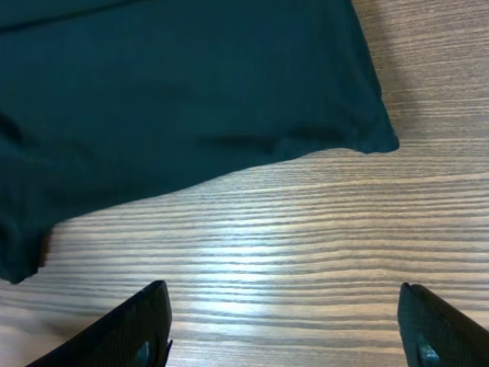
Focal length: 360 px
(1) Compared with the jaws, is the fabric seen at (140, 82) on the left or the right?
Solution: Left, judging by the image.
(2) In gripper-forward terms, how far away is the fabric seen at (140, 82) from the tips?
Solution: 21.6cm along the approach axis.
